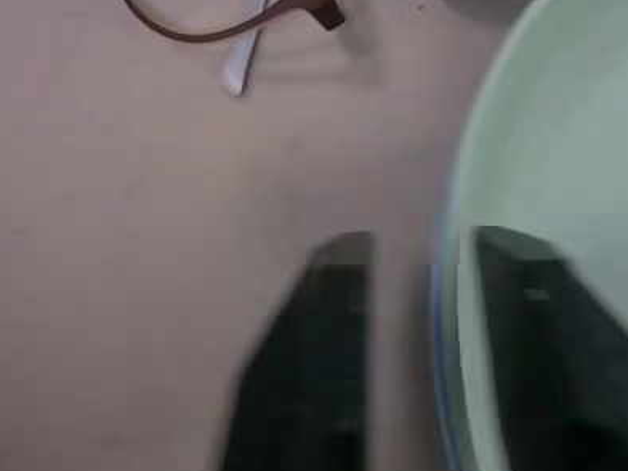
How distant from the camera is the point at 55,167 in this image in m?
0.123

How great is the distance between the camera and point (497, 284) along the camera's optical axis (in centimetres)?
8.7

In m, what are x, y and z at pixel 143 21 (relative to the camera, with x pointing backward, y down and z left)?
(-0.128, -0.044, 0.035)

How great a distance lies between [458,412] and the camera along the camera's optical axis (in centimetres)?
9.4

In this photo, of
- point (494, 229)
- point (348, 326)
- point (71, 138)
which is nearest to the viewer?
point (348, 326)

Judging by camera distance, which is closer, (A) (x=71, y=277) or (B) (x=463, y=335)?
(B) (x=463, y=335)

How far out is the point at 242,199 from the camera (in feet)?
0.412

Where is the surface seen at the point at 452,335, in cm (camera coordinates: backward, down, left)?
(-9.5, 1.5, -2.1)

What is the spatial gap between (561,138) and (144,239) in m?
0.083

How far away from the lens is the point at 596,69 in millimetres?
121

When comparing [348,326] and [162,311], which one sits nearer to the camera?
[348,326]

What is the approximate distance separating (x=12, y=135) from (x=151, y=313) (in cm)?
4.4

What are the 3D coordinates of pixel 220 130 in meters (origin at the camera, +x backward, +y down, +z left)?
(-0.128, -0.021, 0.019)

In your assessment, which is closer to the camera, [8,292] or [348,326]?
[348,326]

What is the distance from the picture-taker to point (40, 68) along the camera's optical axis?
126mm

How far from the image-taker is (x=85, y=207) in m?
0.122

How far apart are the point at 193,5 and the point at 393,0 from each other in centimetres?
4.4

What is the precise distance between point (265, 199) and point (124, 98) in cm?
3.5

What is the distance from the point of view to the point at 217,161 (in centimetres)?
12.7

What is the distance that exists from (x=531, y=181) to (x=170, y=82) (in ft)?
0.243

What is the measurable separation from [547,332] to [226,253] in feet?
0.218

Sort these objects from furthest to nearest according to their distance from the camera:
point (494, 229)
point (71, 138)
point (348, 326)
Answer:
point (71, 138)
point (494, 229)
point (348, 326)

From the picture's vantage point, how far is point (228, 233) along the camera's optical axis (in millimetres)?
124
